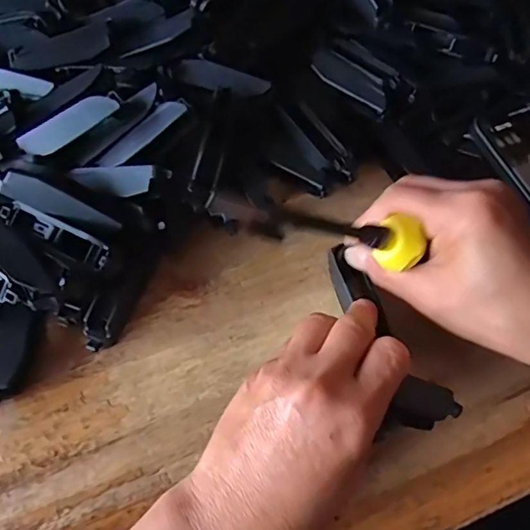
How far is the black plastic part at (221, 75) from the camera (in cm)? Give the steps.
Endpoints: (177, 65), (268, 90)
True span ≈ 6.2 cm
Span in the image = √((268 − 177)² + (90 − 65)²) = 94 px
Focal length ≈ 510 px
Depth = focal length × true span ÷ span in the image = 510 × 6.2 ÷ 94 = 33.6 cm
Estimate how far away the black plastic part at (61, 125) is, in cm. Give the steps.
Endpoints: (25, 152), (114, 99)
True span ≈ 6.0 cm
Span in the image = √((114 − 25)² + (152 − 99)²) = 104 px
Depth = focal length × true span ÷ span in the image = 510 × 6.0 ÷ 104 = 29.4 cm
